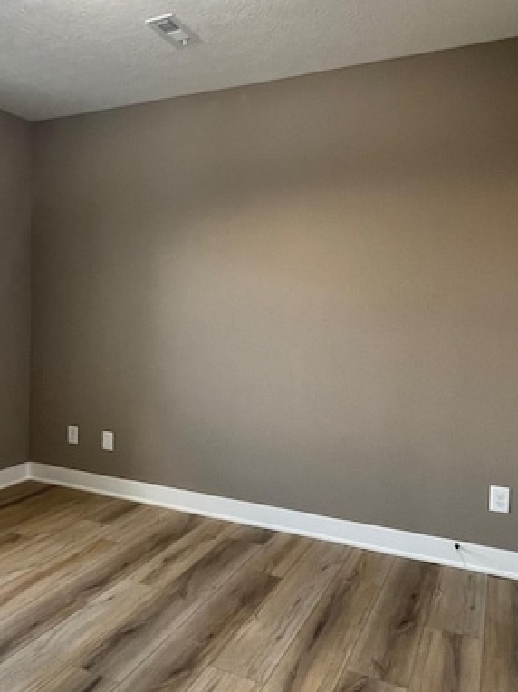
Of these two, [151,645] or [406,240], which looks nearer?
[151,645]

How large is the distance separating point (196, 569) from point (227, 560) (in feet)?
0.66

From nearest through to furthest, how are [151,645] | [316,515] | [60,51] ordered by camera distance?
[151,645], [60,51], [316,515]

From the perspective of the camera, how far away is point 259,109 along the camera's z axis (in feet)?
12.0

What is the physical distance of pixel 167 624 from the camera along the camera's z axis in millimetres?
2517

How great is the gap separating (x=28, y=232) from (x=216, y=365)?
1693mm

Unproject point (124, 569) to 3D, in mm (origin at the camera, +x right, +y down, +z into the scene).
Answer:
(-677, 1081, 2968)

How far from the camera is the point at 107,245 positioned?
4020 mm

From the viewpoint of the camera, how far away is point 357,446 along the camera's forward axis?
11.6ft

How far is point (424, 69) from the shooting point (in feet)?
11.0

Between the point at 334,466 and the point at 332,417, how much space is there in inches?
10.5

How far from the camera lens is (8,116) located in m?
3.92

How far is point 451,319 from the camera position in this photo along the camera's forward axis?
3.36 m

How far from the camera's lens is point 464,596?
3.03 m

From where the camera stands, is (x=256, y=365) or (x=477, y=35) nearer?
(x=477, y=35)

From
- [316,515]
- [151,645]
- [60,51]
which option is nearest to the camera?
[151,645]

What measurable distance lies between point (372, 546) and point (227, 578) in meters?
0.91

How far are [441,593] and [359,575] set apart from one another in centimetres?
35

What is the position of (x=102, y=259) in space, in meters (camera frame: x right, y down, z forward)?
(-1.08, -0.58, 4.04)

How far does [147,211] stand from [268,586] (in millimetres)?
2315

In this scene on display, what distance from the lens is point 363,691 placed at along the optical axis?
7.35 feet

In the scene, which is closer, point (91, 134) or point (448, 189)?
point (448, 189)

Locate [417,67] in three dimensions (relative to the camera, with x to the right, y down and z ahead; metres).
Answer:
(0.76, -1.42, 3.35)
